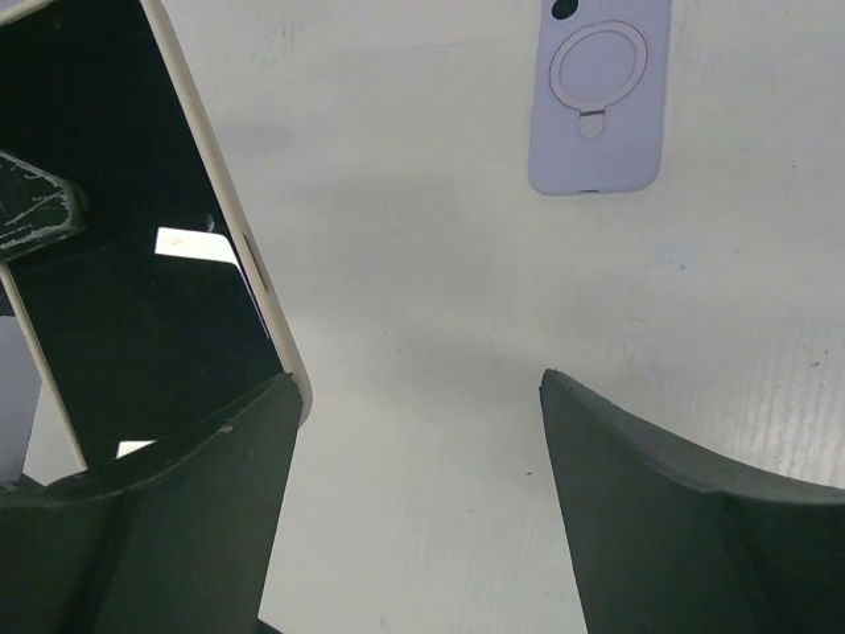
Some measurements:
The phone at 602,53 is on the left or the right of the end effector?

Right.

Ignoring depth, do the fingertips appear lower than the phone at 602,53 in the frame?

Yes.

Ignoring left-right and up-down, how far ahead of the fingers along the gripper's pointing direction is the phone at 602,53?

23.6 cm.

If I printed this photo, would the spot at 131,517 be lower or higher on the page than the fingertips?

Lower.

